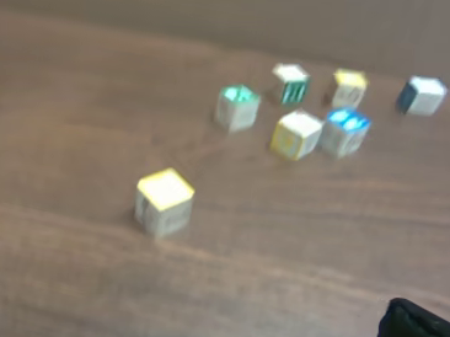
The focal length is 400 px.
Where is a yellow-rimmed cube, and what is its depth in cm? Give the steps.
Position in the image: (166, 192)
Edge pixels: (164, 170), (164, 234)
Size in pixels = 234 - 170 = 64 px
Actual size: about 4.5 cm
Depth = focal length * actual size / size in pixels = 400 * 4.5 / 64 = 28.1 cm
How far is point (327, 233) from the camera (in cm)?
30.1
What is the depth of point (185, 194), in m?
0.273
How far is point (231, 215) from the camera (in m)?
0.306
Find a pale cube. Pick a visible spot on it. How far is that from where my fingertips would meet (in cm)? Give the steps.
Where the fingertips would meet: pixel (162, 321), depth: about 9.5 cm
Pale cube: pixel (300, 127), depth: about 35.6 cm
Ahead = object depth - fingertip depth = 35.6 - 9.5 = 26.1 cm
Right of the fingertips: about 12.1 cm
Down from the fingertips: about -8.1 cm
Distance = sqrt(ahead^2 + right^2 + down^2) = sqrt(26.1^2 + 12.1^2 + (-8.1)^2) = 29.9 cm
